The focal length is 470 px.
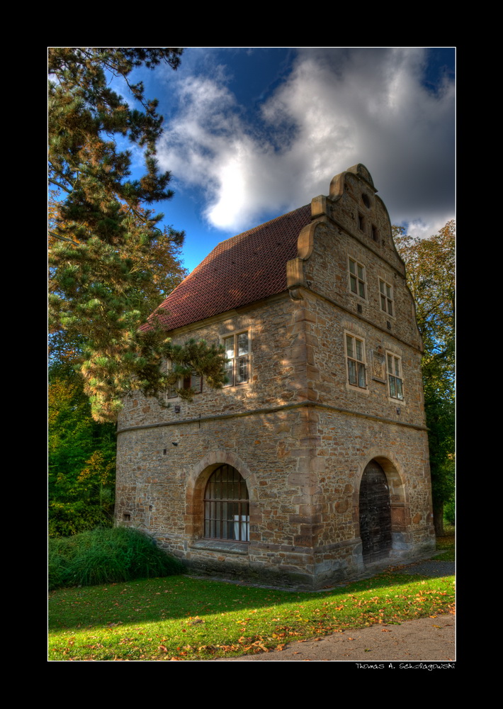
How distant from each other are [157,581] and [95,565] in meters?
1.59

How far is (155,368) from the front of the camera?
920 centimetres

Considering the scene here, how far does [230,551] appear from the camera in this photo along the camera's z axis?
11.9 metres

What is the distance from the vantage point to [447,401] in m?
19.9

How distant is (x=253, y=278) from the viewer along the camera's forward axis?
13.8 m

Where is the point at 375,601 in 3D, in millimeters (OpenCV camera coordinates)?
(2311, 4616, 8711)

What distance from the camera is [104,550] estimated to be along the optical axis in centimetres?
1201

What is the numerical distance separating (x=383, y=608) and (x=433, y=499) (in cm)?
1322

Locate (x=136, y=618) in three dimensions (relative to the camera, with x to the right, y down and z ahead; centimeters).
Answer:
(-194, 444, 784)

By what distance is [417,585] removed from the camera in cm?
1031

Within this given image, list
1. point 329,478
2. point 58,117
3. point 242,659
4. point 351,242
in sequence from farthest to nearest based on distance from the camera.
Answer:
point 351,242 > point 329,478 > point 58,117 > point 242,659

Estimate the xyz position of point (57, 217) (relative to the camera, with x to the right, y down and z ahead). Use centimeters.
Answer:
(-433, -305, 1038)

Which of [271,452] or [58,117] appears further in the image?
[271,452]

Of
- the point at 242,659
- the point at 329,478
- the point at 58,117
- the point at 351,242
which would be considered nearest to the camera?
the point at 242,659

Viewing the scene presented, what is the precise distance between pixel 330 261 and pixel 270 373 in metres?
3.59

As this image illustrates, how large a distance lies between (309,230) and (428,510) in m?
10.8

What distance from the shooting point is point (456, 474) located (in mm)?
5055

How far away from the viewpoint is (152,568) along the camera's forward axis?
1241 centimetres

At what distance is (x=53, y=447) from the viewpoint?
49.4 feet

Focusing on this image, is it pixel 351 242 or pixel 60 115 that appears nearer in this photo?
pixel 60 115

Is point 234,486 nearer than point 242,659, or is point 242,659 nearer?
point 242,659

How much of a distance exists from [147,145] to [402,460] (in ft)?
38.9

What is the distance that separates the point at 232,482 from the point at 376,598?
4913 mm
